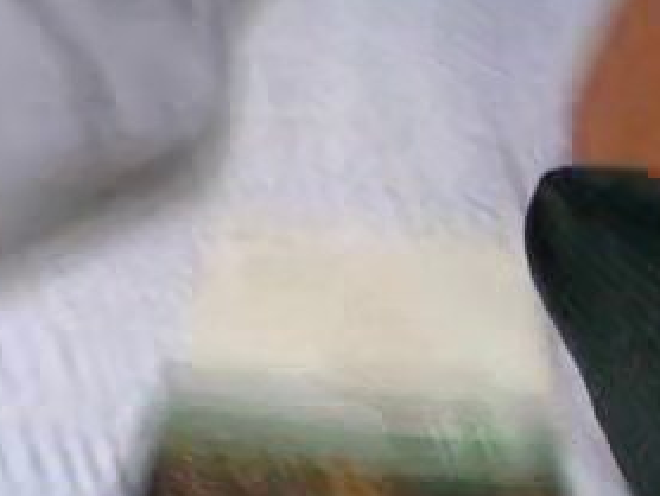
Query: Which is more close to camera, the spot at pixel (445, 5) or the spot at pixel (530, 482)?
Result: the spot at pixel (530, 482)
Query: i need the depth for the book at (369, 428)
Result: 51.1 centimetres
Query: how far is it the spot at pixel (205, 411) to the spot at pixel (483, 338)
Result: 16.0 centimetres
